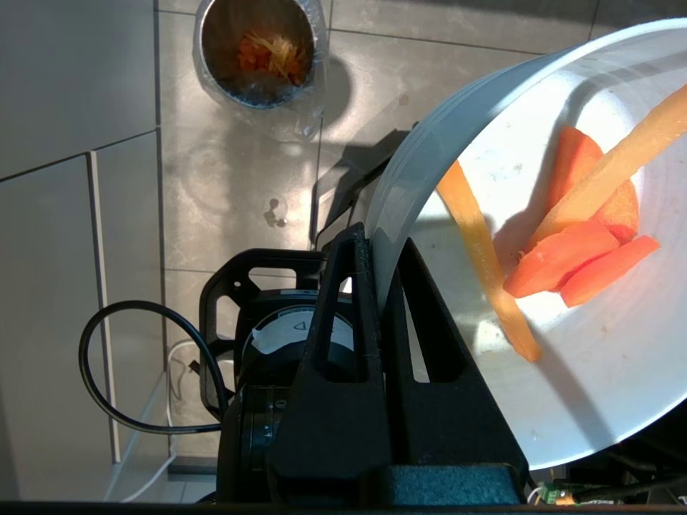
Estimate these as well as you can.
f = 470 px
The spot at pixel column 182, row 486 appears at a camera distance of 128.5 cm.
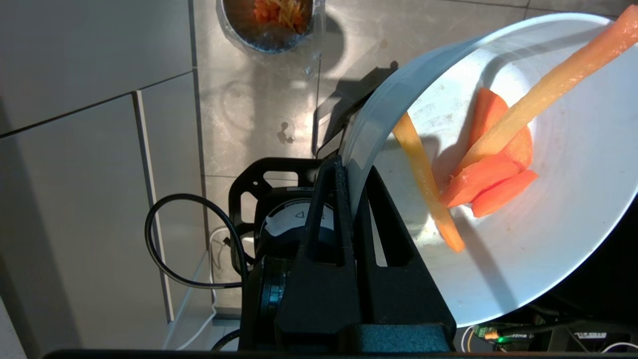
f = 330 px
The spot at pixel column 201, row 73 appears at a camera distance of 92.8 cm.
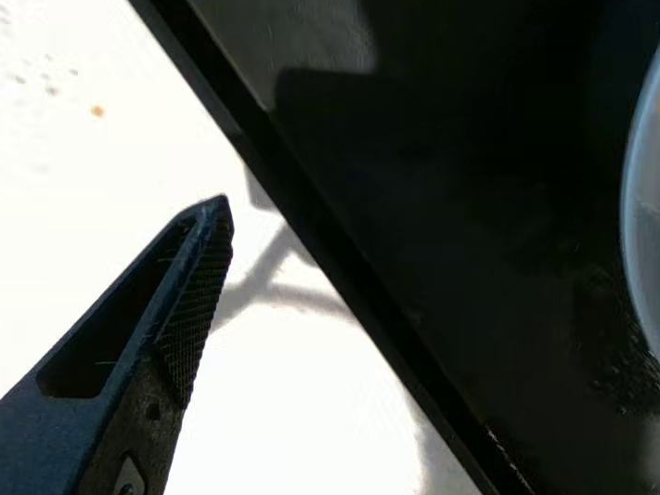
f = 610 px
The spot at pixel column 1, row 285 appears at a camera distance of 20.9 cm.
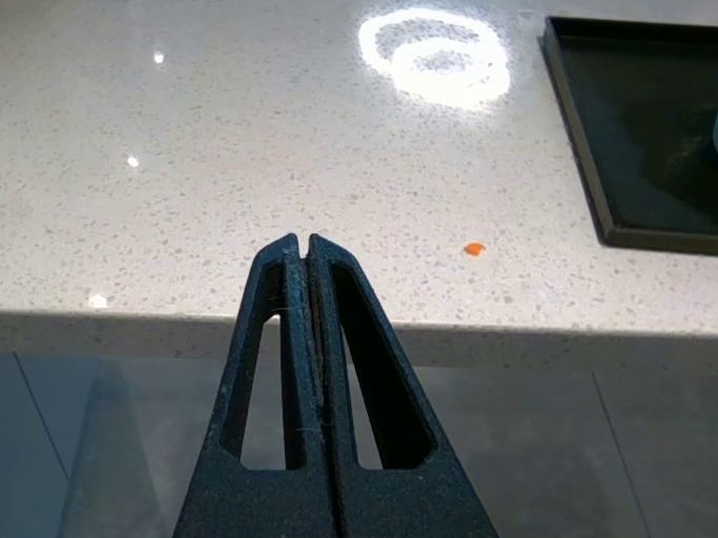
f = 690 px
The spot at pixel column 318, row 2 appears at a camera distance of 56.3 cm.
